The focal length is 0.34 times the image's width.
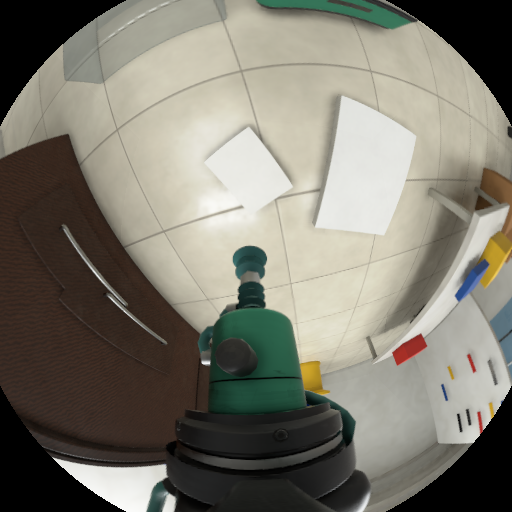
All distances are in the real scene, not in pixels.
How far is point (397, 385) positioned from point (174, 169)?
418.9 centimetres

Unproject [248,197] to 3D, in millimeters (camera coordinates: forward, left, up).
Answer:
(496, 22, 175)

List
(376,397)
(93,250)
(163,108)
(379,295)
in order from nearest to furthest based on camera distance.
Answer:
(163,108)
(93,250)
(379,295)
(376,397)

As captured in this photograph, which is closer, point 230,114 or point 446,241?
point 230,114

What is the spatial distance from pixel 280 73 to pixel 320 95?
130 mm

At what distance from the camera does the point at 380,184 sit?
1.506 feet

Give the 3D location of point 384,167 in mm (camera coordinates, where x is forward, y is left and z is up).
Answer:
(418, -436, 301)

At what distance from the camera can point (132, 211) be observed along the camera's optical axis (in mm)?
513

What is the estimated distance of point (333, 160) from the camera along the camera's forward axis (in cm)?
42.0

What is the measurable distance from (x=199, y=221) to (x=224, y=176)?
19.1cm

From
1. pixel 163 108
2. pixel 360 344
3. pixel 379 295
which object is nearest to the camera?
pixel 163 108

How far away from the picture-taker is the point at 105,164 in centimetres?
38.2

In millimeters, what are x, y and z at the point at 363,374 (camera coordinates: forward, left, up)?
(2273, -2028, -2236)

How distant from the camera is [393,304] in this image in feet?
3.541

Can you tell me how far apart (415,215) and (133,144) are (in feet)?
3.902

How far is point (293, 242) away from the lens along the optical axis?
2.117ft

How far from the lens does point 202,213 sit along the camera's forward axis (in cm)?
55.0

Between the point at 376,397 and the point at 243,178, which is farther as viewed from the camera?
the point at 376,397

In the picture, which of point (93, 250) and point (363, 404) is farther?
point (363, 404)

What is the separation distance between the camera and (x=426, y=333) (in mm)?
1041

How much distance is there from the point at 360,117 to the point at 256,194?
41.3cm

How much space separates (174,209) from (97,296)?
42.1cm

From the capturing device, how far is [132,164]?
16.07 inches
